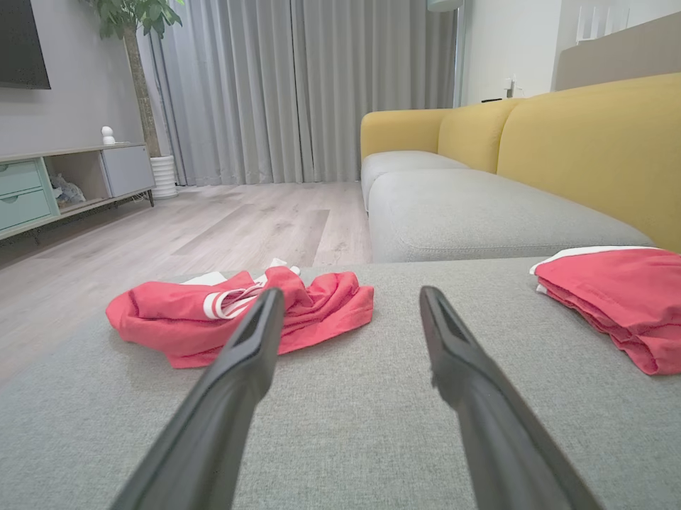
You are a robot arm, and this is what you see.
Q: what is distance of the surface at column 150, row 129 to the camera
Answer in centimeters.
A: 308.9 centimeters
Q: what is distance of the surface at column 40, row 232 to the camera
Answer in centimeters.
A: 223.7 centimeters
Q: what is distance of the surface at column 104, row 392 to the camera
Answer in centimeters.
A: 28.1 centimeters
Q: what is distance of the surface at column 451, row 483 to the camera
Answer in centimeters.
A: 19.3 centimeters
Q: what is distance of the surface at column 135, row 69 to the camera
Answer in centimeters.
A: 291.5 centimeters
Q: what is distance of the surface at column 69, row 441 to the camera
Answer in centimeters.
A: 23.7 centimeters
